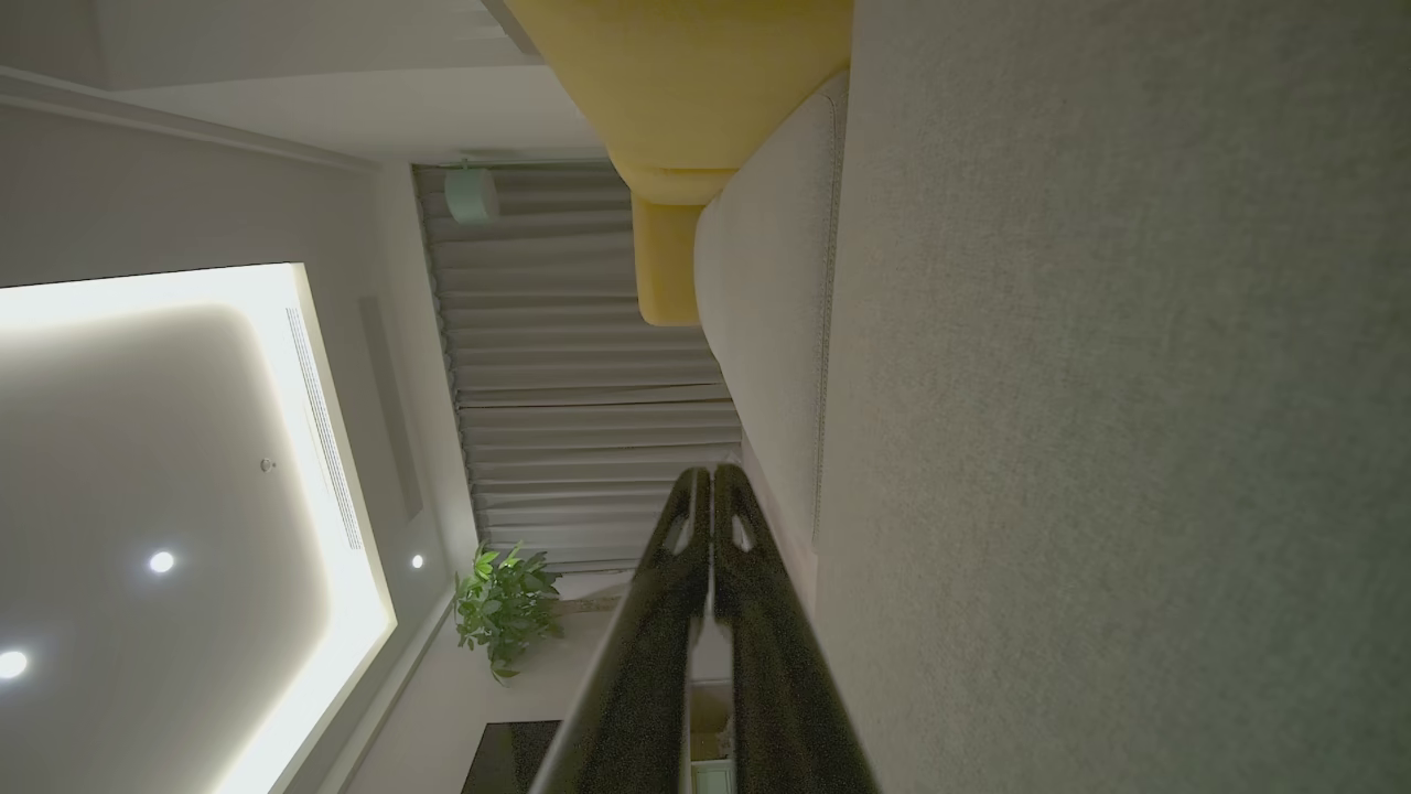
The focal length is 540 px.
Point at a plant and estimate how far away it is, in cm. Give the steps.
Location: (507, 593)
Edges: (505, 557), (512, 676)
Span in pixels = √((512 - 505)² + (676 - 557)²) = 119 px
Actual span ≈ 75.7 cm
Depth = focal length · actual span / span in pixels = 540 · 75.7 / 119 = 343.5 cm
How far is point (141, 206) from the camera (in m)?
1.911
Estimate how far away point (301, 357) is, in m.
2.789
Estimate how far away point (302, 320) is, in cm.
275.5
